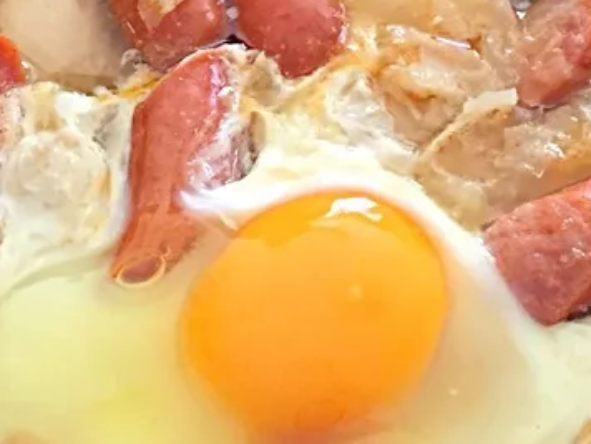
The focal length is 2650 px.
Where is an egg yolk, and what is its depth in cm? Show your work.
Location: (316, 315)
Edges: (203, 381), (432, 245)
Size in pixels = sqrt((432 - 203)**2 + (381 - 245)**2) = 266 px
Real size ~ 4.0 cm
Depth = focal length * real size / size in pixels = 2650 * 4.0 / 266 = 39.8 cm
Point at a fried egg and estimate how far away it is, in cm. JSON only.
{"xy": [266, 328], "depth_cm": 40.0}
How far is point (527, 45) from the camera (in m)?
0.442
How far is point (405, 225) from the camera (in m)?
0.413
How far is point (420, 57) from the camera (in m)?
0.437
